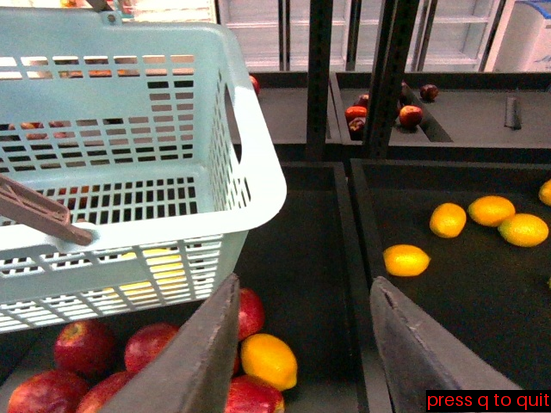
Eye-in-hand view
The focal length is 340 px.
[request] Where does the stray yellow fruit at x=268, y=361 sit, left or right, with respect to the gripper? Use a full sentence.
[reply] Horizontally, the stray yellow fruit at x=268, y=361 is offset from the gripper to the left.
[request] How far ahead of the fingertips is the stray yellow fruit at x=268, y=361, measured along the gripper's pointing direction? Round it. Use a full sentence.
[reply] In the pointing direction, the distance still to close between the jaws and the stray yellow fruit at x=268, y=361 is 0.21 metres.
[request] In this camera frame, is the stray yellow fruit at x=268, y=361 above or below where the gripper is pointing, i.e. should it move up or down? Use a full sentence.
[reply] To be aimed dead at the stray yellow fruit at x=268, y=361, I should move in my camera view down.
